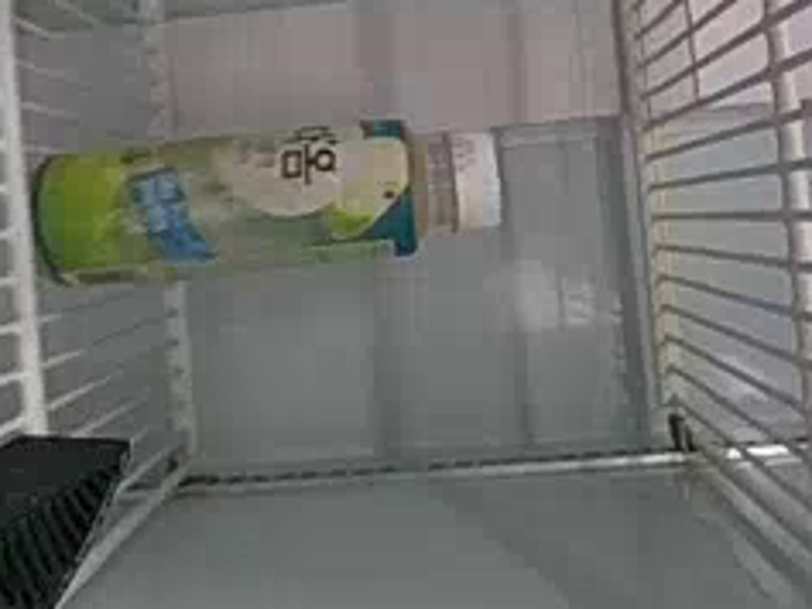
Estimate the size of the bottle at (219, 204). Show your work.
Physical size: about 17.6 cm
Edges: (35, 224), (499, 176)
Size in pixels = sqrt((499 - 35)^2 + (224 - 176)^2) = 466 px
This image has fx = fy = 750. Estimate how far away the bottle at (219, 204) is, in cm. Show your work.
Depth = focal length * physical size / size in pixels = 750 * 17.6 / 466 = 28.3 cm
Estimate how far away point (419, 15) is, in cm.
43.9
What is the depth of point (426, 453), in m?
0.450
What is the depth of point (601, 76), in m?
0.433
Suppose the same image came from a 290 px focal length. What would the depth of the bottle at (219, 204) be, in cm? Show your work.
Depth = focal length * physical size / size in pixels = 290 * 17.6 / 466 = 11.0 cm
